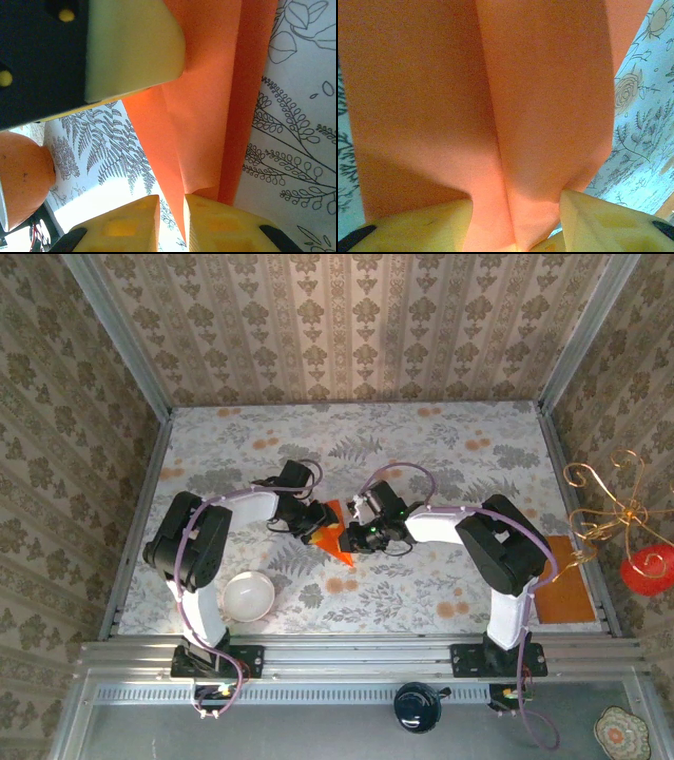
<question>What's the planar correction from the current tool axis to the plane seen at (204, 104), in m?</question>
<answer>right by 0.01, up by 0.04</answer>
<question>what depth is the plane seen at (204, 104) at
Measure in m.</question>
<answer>0.08</answer>
